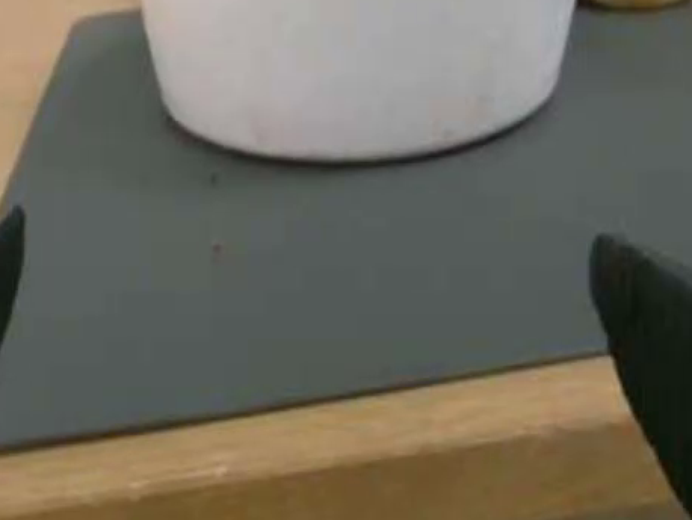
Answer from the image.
Is it pixel (x=664, y=304) or pixel (x=494, y=262) that's farther from the camera? Pixel (x=494, y=262).
Which sits closer to the camera, pixel (x=198, y=289) or pixel (x=417, y=393), in this frame? Looks like pixel (x=417, y=393).
i need the depth for pixel (x=509, y=371) Pixel (x=509, y=371) sits about 21.1 centimeters away.
How far from the camera would you say pixel (x=117, y=346) is? Looks like 22.0 centimeters.
Pixel (x=111, y=345) — depth? Estimated at 22.0 centimeters.
What is the direct line distance between pixel (x=117, y=346) and pixel (x=664, y=304)? That's roughly 15.8 centimeters.
